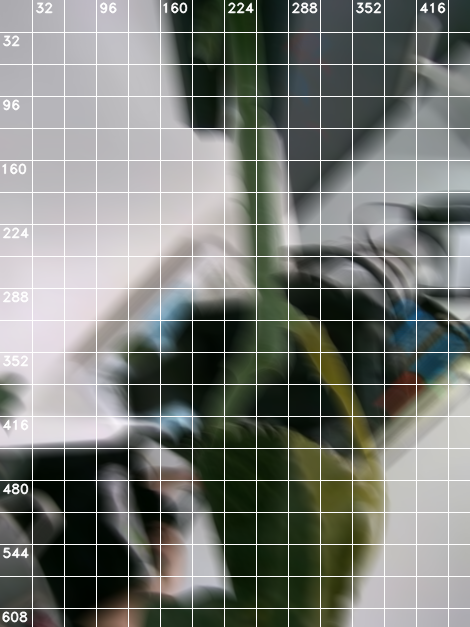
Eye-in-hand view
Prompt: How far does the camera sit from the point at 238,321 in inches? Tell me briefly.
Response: That's 7.5 inches.

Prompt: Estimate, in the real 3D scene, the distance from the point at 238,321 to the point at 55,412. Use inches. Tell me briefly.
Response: 25.8 inches or so.

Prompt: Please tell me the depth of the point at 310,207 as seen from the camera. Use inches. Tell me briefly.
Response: Its depth is about 107.0 inches.

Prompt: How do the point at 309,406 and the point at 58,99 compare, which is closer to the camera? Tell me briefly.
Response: Should be the point at 309,406.

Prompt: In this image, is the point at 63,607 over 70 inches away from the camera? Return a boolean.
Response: false

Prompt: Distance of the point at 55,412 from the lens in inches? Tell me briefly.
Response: Its depth is about 28.3 inches.

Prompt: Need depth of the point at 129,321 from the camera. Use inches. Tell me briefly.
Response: Somewhere near 25.8 inches.

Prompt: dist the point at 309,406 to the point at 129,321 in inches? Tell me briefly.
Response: That's roughly 20.3 inches.

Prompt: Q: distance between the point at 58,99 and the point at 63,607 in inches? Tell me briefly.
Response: Around 56.3 inches.

